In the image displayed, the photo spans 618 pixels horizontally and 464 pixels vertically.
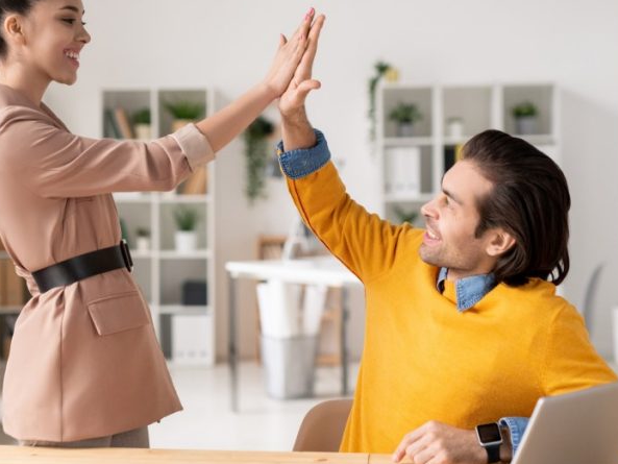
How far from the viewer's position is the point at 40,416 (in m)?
1.92

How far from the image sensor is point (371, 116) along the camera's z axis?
7.47 meters

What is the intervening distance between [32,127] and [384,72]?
224 inches

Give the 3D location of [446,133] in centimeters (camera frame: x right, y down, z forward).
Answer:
(92, -66, 754)

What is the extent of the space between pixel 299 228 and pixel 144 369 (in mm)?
4394

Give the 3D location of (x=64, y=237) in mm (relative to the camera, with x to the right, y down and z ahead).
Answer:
(-429, 9, 1913)

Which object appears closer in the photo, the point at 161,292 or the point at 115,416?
the point at 115,416

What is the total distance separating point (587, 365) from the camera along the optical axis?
1.75 meters

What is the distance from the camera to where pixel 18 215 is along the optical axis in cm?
190

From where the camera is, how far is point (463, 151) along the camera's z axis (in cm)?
197

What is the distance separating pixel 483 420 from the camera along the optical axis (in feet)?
5.92

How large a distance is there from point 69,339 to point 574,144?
6.19m

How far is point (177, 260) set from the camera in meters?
7.72

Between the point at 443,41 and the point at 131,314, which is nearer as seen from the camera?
the point at 131,314

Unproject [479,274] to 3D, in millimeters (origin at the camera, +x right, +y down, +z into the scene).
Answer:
(291, 73, 1914)

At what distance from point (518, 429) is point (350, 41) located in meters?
6.11

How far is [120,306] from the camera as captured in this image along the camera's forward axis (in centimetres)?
195

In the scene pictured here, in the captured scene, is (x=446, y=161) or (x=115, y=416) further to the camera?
(x=446, y=161)

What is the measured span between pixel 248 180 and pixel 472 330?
5860mm

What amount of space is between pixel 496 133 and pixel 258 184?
5.73m

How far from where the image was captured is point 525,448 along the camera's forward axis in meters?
1.35
